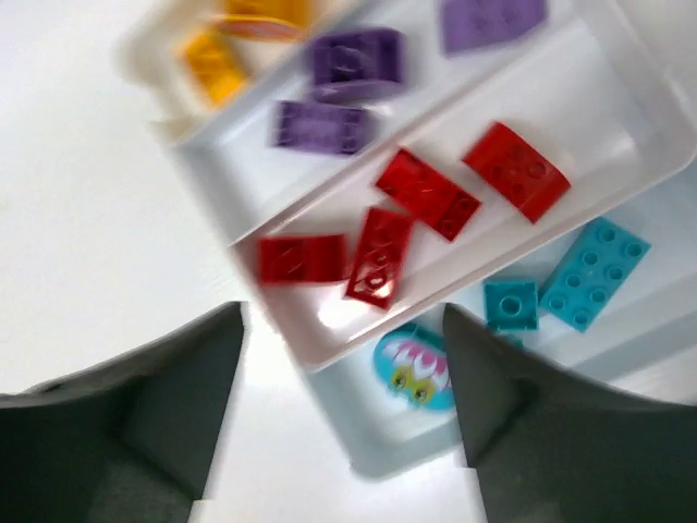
Checking pixel (358,461) against pixel (54,57), the farther from the camera turns out to be pixel (54,57).
The depth at pixel (529,476) is 7.2 centimeters.
Along the camera's viewing axis, pixel (288,348) is 28.4 centimeters out.
The distance from the camera to pixel (47,134) is 37.1 centimeters.
Taking pixel (454,368) as the reference, pixel (672,326) is farther away by 13.2 centimeters.
The distance from pixel (454,368) to pixel (47,134) is 41.3 centimeters.
